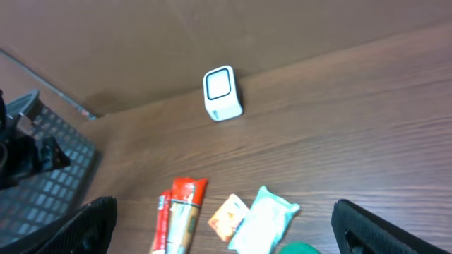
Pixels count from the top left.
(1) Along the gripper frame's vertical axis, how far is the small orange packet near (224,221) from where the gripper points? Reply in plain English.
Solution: The gripper should go 10.7 in down.
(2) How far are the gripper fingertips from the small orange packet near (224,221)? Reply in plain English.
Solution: About 14.4 in.
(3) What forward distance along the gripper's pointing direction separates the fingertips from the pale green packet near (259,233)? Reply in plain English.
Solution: 8.3 in or so.
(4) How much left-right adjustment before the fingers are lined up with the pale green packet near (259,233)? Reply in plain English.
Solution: Something like 2.4 in right.
